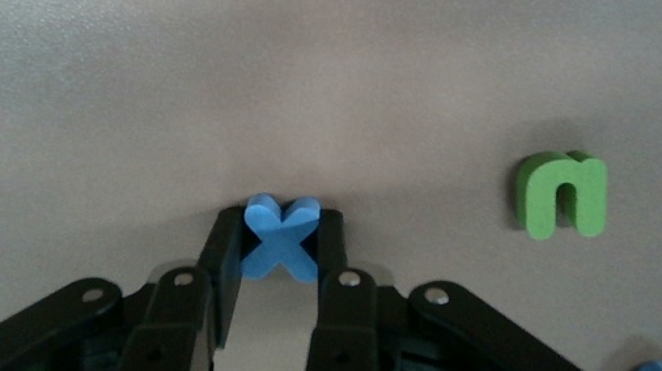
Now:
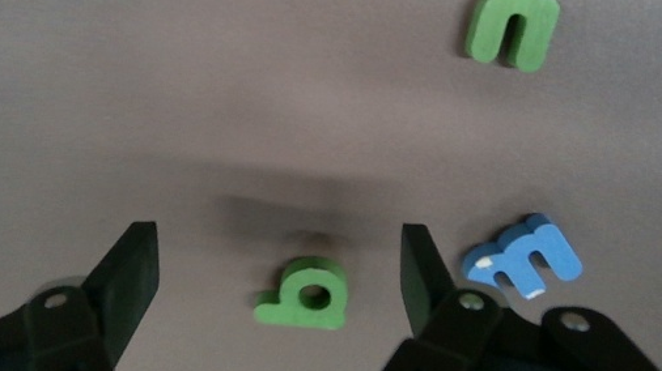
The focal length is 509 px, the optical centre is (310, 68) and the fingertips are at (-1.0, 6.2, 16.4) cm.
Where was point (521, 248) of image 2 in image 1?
out of view
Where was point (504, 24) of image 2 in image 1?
[553, 195]
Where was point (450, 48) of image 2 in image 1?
[504, 222]
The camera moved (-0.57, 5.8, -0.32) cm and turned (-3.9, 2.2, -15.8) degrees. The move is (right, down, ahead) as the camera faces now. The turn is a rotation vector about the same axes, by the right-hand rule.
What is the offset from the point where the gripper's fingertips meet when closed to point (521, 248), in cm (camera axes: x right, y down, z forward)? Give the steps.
Match in image 1: out of view, so can't triangulate
Estimated depth ≈ 17.0 cm
Right of the camera = (x − centre x) × depth / focal length = (521 − 310) × 17.0 / 509 = 7.0 cm
Down from the camera = (y − centre y) × depth / focal length = (248 − 68) × 17.0 / 509 = 6.0 cm
Offset = (right, down, depth) − fingertips = (7.0, 6.0, 17.0) − (-1.0, 6.2, 16.4) = (8.0, -0.2, 0.6) cm
Between the fingers? no
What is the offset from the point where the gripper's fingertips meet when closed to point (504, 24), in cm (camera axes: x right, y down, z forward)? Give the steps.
Match in image 1: (553, 195)
Lens distortion: small
Corrected for the turn = (553, 195) rotated by (3.9, -2.2, 15.8) degrees = (488, 214)
Parallax in y = 214 − 24 = 190 px
Pixels from centre = 214 − 68 = 146 px
Depth = (focal length × move down − pixels from centre × move ahead) / parallax = (509 × 5.8 − 146 × (-0.32)) / 190 = (2952.2 − (-46.72)) / 190 = 2998.92 / 190 = 15.8 cm
Right of the camera = (x − centre x) × depth / focal length = (504 − 310) × 15.8 / 509 = 6.0 cm
Down from the camera = (y − centre y) × depth / focal length = (24 − 68) × 15.8 / 509 = -1.4 cm
Offset = (right, down, depth) − fingertips = (6.0, -1.4, 15.8) − (-1.0, 6.2, 16.4) = (7.0, -7.6, -0.6) cm
Between the fingers? no
